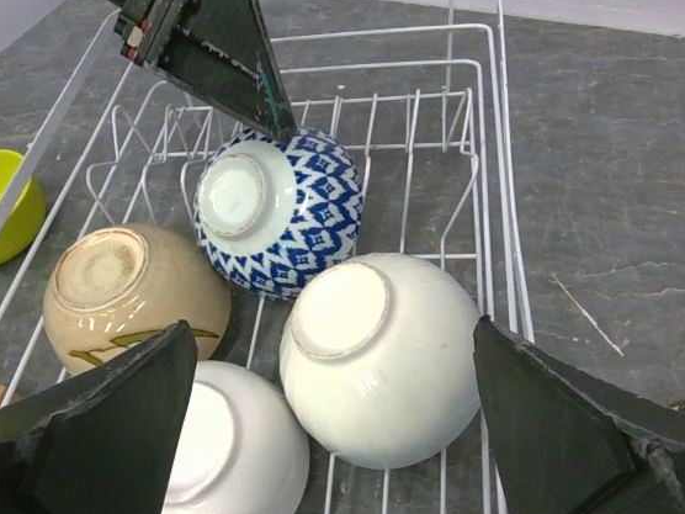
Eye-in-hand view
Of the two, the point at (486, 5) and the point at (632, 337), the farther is the point at (486, 5).
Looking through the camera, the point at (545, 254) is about 14.7 in away.
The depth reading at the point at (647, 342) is 12.8 in.
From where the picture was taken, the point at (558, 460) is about 3.6 in away.
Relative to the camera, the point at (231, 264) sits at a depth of 12.6 in.
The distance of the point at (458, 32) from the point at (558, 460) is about 20.6 in.
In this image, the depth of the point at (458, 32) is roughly 21.2 in.
